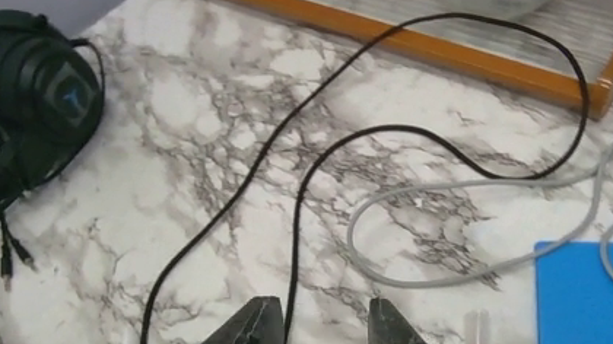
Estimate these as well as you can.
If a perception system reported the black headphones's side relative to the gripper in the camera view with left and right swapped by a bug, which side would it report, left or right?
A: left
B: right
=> B
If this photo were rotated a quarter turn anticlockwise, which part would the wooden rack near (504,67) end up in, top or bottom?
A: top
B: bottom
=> A
